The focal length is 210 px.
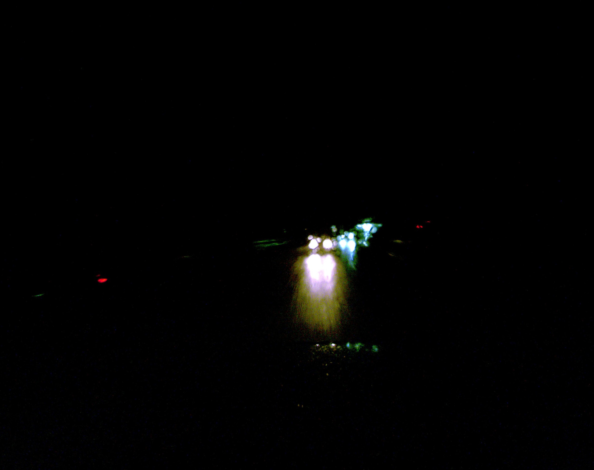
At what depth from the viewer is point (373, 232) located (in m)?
46.3

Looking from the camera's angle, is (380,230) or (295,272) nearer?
(295,272)

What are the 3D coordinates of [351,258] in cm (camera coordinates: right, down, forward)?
(341, 136, 1342)

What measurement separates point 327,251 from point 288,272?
9184 millimetres

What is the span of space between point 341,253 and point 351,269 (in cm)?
703

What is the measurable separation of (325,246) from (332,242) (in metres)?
0.82

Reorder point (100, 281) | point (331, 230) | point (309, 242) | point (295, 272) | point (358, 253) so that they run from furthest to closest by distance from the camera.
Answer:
point (331, 230)
point (309, 242)
point (358, 253)
point (295, 272)
point (100, 281)

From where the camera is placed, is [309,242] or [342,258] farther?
[309,242]

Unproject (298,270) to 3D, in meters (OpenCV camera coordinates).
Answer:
(0.01, 1.53, 9.61)

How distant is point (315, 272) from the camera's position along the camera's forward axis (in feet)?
29.1

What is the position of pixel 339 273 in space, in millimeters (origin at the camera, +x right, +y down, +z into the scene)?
(1699, 1475, 8510)

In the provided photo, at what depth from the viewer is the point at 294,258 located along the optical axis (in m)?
13.9

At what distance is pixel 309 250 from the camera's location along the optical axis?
19.6 m

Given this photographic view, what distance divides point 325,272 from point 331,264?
7.95ft

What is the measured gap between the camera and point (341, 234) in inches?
2455

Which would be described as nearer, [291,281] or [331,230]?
[291,281]

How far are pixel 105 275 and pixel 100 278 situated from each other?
0.14 metres

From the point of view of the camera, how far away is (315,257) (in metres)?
14.3

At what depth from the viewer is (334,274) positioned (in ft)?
27.7

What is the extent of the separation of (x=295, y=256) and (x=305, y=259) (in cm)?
205

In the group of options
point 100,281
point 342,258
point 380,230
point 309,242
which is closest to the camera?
point 100,281

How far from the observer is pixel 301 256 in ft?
50.1

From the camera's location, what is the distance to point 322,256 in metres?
14.9
